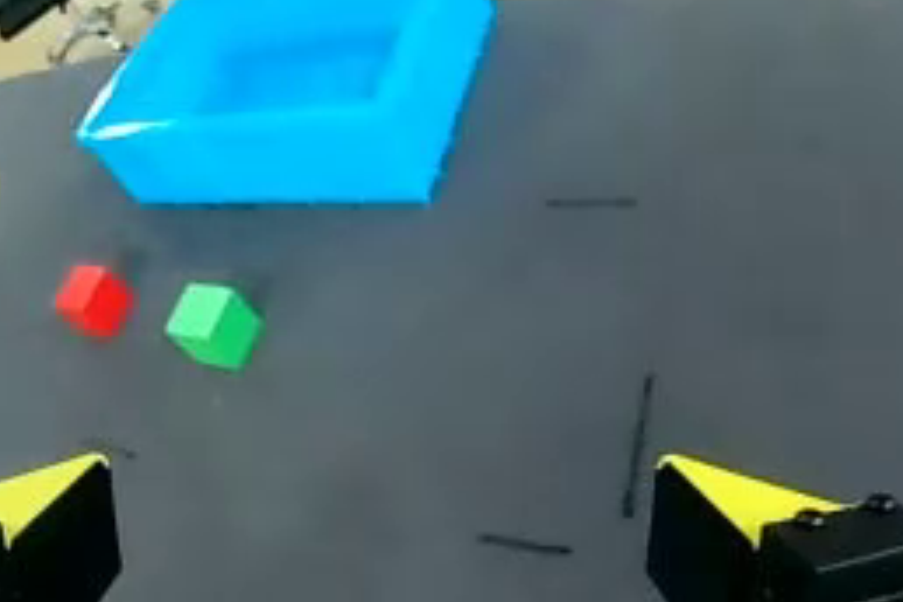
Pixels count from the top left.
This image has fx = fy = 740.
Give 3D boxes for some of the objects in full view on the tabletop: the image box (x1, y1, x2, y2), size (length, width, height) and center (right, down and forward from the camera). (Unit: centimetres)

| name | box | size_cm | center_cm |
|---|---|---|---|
| green cube | [164, 284, 262, 371] | [3.6, 3.5, 2.7] | [-11.5, 1.7, 36.0] |

